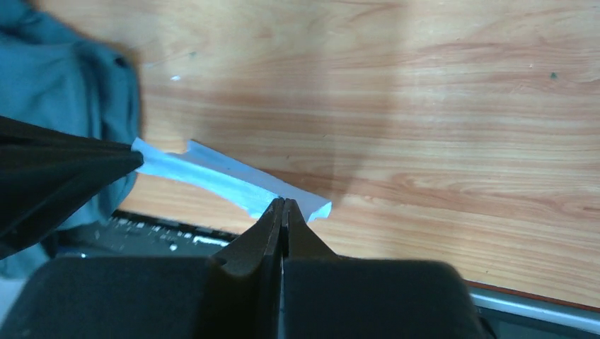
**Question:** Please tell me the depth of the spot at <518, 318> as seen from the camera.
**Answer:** I'd estimate 22.8 centimetres.

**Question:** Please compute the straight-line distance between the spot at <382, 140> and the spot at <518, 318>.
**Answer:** My estimate is 17.3 centimetres.

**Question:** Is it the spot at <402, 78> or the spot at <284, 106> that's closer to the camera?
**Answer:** The spot at <402, 78> is closest.

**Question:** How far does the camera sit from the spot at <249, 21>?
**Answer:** I'd estimate 20.9 centimetres.

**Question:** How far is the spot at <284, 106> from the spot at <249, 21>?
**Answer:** Somewhere around 6.3 centimetres.

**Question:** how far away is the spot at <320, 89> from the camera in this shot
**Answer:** Estimated at 21.1 centimetres.

